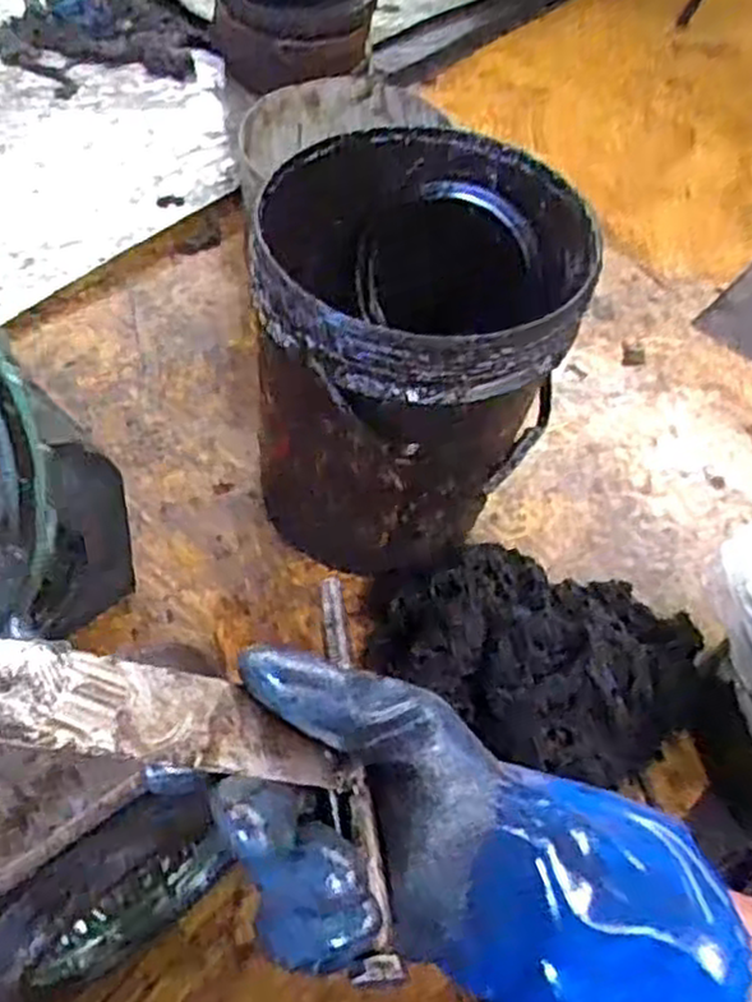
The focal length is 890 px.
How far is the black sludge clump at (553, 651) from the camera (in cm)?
94.4
